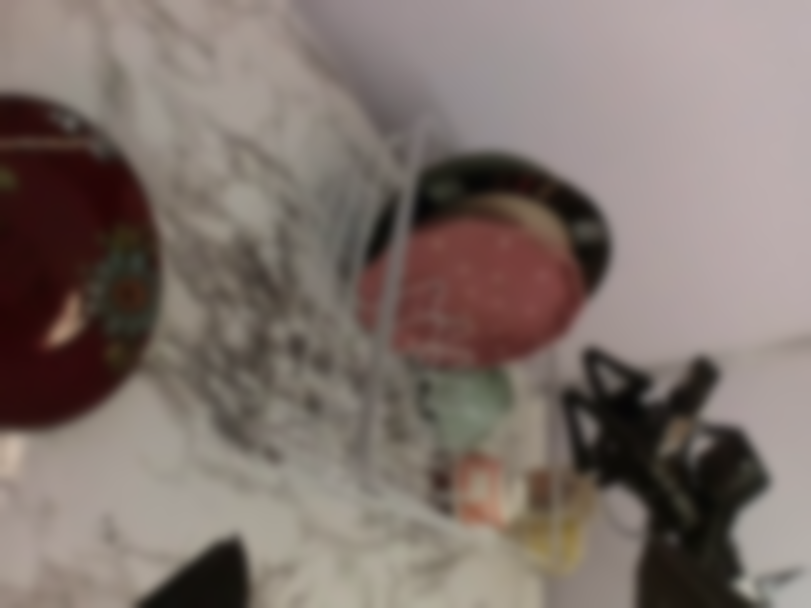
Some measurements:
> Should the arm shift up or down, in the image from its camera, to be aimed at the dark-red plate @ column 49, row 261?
up
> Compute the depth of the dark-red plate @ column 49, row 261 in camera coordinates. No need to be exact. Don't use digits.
one hundred seventy-six millimetres
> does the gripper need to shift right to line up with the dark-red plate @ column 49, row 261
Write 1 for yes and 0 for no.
0
